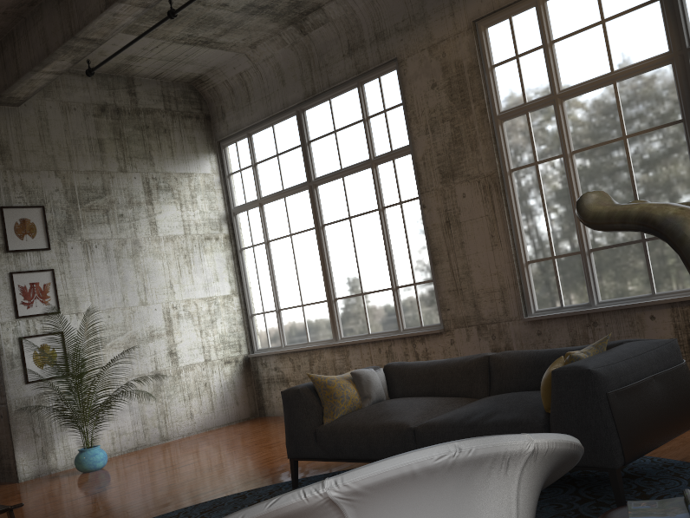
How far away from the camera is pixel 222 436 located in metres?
10.3

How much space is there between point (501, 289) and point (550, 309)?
0.62m

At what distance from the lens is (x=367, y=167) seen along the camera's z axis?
32.9ft

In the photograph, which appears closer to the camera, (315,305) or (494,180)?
(494,180)

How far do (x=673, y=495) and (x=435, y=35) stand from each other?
6202mm

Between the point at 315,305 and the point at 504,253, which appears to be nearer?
the point at 504,253

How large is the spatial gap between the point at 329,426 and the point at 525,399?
5.42 ft

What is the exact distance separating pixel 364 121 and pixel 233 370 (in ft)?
14.2

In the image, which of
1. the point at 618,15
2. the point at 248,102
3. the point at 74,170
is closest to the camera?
the point at 618,15

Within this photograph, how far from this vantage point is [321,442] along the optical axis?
5966 mm

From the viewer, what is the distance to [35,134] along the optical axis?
33.3 ft

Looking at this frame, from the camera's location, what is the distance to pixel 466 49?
877 cm

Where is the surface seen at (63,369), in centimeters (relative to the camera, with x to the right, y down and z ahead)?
(-337, 132, 924)

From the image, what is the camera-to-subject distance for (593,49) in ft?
25.5

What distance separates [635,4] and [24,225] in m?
7.54

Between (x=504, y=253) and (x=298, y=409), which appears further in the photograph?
(x=504, y=253)

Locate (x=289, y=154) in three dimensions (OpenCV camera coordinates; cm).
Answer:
(-79, -150, 1107)

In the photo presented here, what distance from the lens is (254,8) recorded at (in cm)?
962

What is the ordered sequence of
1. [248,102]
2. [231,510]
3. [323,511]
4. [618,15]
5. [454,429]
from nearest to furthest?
1. [323,511]
2. [454,429]
3. [231,510]
4. [618,15]
5. [248,102]

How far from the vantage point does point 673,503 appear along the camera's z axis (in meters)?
2.71

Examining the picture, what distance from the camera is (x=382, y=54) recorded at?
31.6 feet

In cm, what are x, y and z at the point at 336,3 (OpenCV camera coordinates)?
(-10, -323, 983)

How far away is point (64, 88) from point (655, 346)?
28.2 feet
